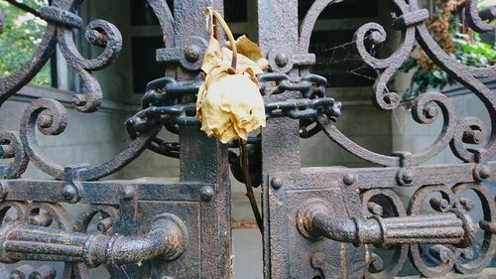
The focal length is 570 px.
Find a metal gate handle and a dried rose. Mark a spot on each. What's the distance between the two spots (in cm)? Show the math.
Metal gate handle: at (388, 227), depth ≈ 45.8 cm
Dried rose: at (230, 87), depth ≈ 40.4 cm
Offset across the image ≈ 16.5 cm
Depth offset = 45.8 - 40.4 = 5.4 cm
Total distance = sqrt(offset across the image^2 + depth offset^2) = sqrt(16.5^2 + 5.4^2) = 17.4 cm
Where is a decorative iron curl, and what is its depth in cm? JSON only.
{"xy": [56, 126], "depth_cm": 53.0}
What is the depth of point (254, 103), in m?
0.403
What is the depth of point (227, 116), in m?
0.398
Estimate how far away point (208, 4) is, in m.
0.503
